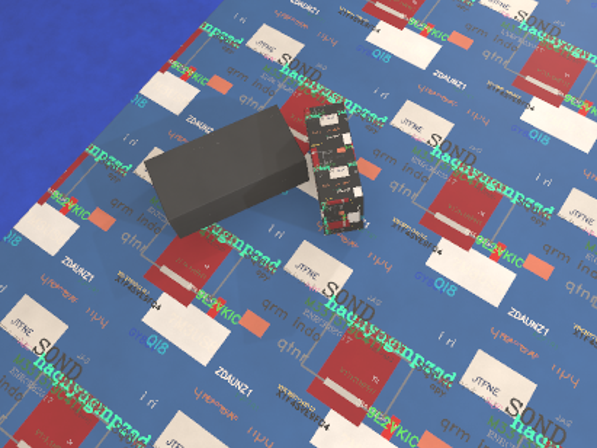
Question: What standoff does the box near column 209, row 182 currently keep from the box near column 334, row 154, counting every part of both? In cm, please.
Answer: 0.5

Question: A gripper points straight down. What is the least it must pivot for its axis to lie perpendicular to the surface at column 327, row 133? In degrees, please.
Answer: 0

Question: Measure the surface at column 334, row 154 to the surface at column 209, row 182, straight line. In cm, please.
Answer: 11.5

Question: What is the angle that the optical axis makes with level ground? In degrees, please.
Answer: 66

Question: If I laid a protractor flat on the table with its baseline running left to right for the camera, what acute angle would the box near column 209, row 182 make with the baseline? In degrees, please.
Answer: 25

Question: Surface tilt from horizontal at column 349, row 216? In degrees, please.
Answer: 90

